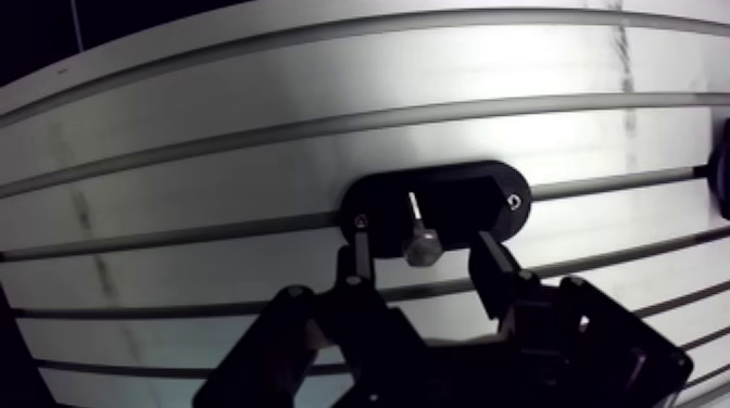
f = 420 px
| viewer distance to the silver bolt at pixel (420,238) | 17.3 centimeters |
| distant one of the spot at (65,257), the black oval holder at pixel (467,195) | The spot at (65,257) |
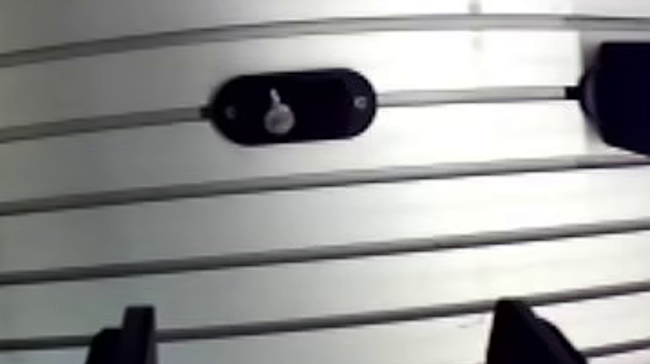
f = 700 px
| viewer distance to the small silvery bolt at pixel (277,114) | 39.3 centimeters |
